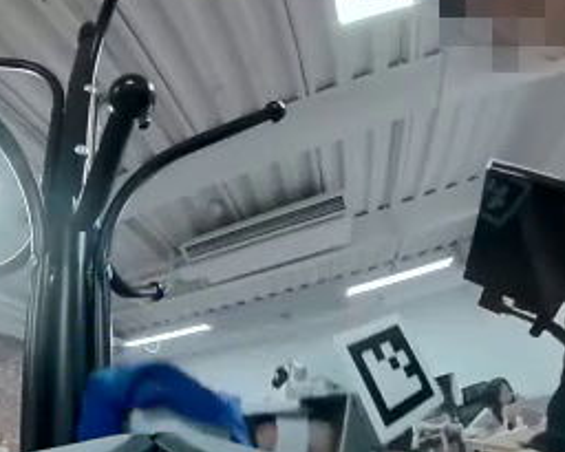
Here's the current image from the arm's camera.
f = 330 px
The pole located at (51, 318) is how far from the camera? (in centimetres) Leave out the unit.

17

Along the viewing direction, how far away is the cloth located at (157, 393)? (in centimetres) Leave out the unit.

14

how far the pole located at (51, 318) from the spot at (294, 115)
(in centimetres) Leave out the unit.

230

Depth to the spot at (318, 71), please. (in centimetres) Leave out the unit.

219

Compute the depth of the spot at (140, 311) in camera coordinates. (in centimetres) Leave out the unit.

415

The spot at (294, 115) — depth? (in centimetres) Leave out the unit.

231

